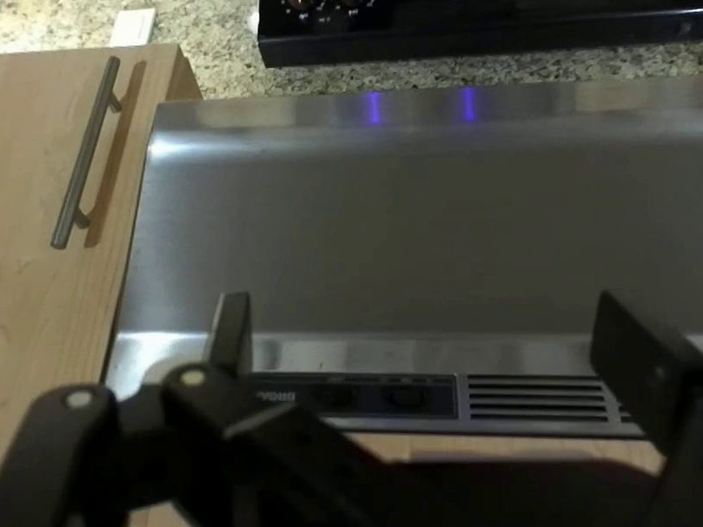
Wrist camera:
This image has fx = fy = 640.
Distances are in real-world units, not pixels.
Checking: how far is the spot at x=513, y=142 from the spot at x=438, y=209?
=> About 5.6cm
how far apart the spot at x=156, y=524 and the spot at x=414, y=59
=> About 76.8cm
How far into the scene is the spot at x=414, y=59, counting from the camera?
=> About 96.0cm
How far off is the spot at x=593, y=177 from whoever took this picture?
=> About 35.2cm
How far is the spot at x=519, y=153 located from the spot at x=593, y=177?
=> About 4.3cm
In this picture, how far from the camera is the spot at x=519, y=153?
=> About 34.5cm
